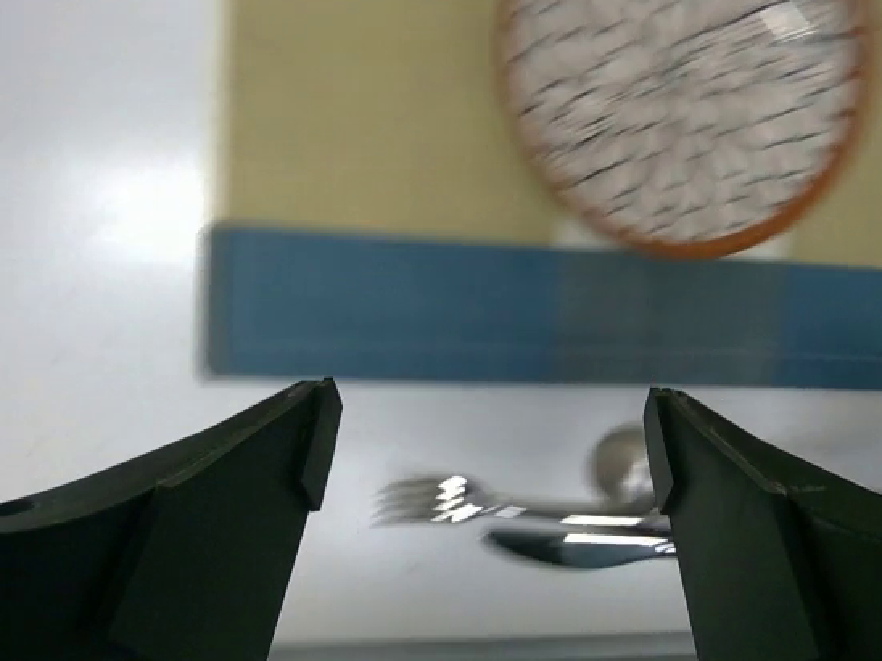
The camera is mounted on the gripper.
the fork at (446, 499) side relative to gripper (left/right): left
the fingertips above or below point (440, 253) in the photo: below
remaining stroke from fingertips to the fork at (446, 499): 7.4 cm
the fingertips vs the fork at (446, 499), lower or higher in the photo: higher
